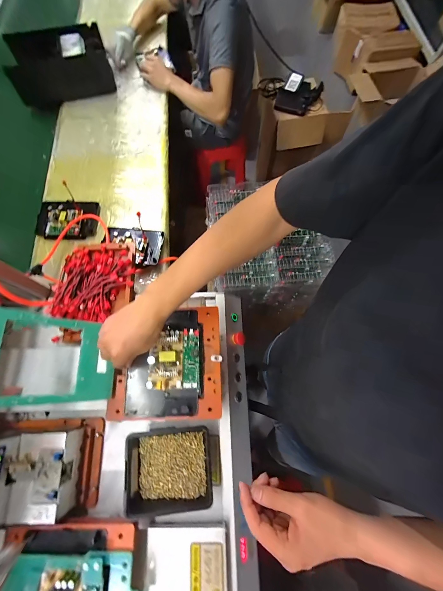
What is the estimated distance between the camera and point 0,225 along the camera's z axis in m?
0.80

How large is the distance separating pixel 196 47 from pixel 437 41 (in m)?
1.87

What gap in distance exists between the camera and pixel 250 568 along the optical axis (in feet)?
1.28

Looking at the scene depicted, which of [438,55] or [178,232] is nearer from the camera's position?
[178,232]

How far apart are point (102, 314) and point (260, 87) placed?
55.89 inches

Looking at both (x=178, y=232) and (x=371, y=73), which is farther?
(x=371, y=73)

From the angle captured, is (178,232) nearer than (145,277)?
No

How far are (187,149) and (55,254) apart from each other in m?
0.93

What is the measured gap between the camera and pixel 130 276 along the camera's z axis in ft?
1.67

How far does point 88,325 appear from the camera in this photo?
1.299ft

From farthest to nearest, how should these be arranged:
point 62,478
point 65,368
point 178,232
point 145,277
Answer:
point 178,232 → point 145,277 → point 65,368 → point 62,478

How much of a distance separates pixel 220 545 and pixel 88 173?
101.5 cm

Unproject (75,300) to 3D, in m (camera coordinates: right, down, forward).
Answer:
(-0.305, 0.013, 0.481)

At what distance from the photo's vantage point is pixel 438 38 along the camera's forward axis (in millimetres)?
1754

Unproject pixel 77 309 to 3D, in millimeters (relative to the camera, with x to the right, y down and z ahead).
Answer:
(-298, 30, 477)

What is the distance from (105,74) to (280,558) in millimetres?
1419

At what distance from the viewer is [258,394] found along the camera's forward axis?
1.35 m

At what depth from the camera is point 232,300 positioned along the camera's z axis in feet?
1.79

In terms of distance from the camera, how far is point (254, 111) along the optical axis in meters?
1.40

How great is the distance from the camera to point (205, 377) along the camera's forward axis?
415mm

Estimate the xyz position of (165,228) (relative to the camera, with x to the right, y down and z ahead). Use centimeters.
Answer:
(-18.6, -21.4, 77.4)

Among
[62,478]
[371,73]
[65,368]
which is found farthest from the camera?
[371,73]

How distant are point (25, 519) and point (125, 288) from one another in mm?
406
